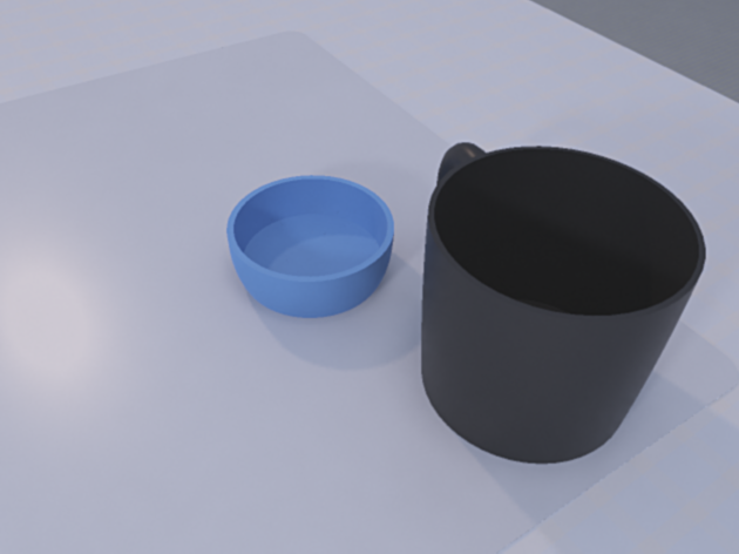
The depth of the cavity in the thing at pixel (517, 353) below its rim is 3 in.
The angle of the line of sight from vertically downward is 47°.
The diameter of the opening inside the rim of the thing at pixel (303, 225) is 2 in.
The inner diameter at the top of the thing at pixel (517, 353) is 3 in.
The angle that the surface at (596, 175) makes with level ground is 90°.
